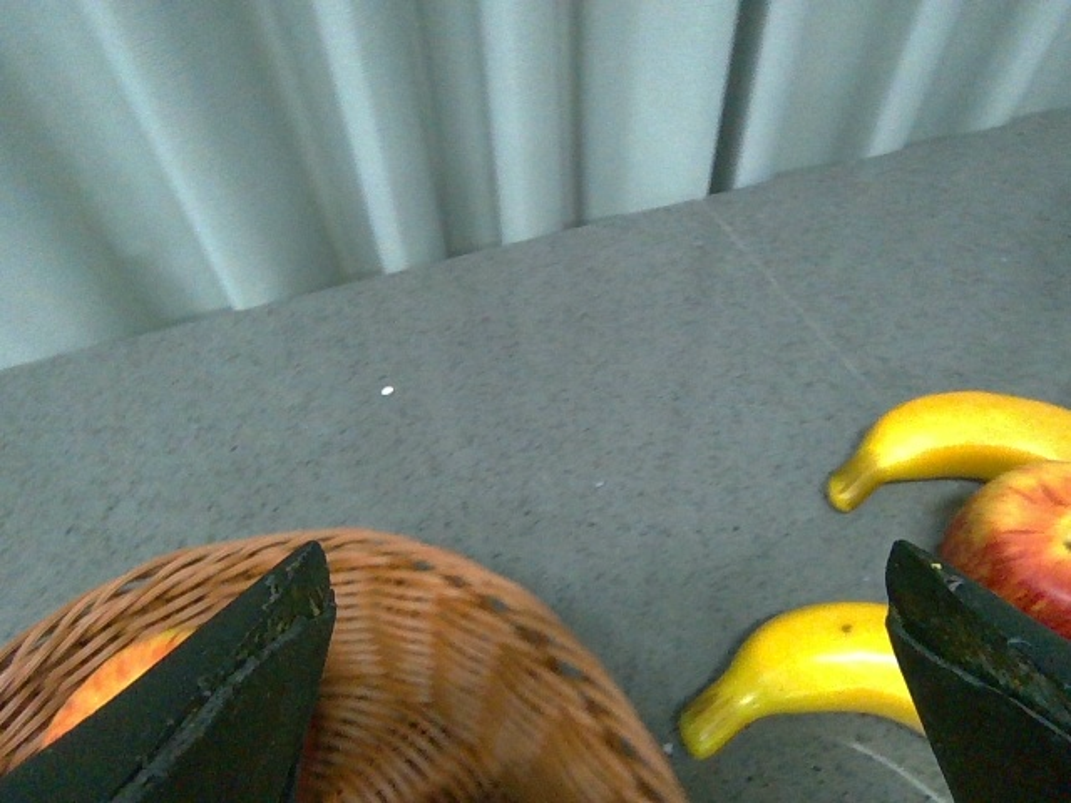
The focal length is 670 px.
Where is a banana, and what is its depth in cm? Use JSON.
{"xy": [961, 434], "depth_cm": 29.9}
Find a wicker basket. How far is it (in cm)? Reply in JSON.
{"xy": [459, 693], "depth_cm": 23.0}
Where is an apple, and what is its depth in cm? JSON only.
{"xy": [131, 661], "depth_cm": 19.3}
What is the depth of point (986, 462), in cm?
29.9
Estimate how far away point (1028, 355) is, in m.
0.371
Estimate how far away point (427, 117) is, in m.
0.407
